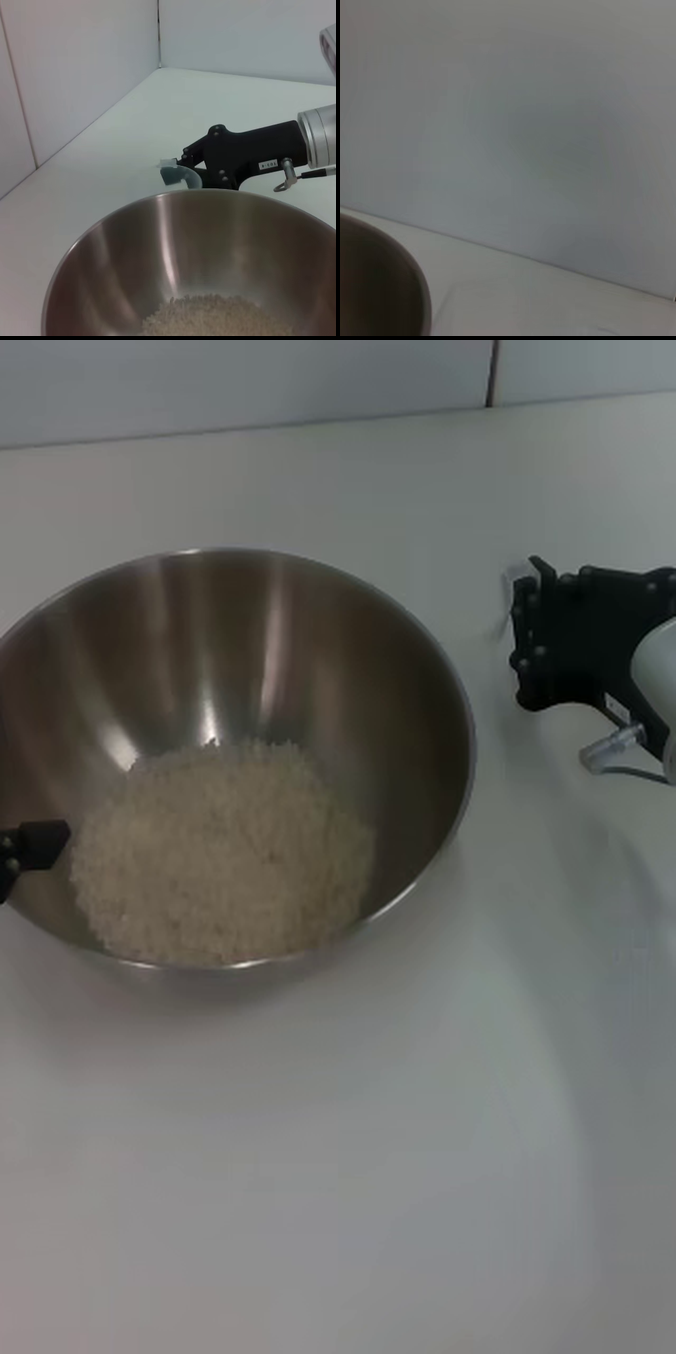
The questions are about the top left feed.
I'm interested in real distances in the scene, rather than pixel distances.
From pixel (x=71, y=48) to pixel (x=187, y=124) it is 20.3 cm.
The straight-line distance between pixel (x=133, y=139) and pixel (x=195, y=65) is 28.0 cm.
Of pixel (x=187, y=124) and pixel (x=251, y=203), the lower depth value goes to pixel (x=251, y=203).
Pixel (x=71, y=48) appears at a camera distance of 57.3 cm.
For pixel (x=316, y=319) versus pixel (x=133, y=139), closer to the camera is pixel (x=316, y=319).
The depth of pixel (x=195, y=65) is 83.2 cm.
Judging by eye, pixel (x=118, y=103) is 72.6 cm from the camera.
